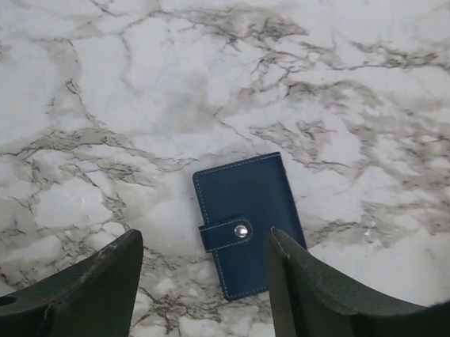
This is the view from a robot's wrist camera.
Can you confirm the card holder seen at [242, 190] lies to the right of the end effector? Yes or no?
yes

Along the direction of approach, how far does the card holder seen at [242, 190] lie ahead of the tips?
3.8 in

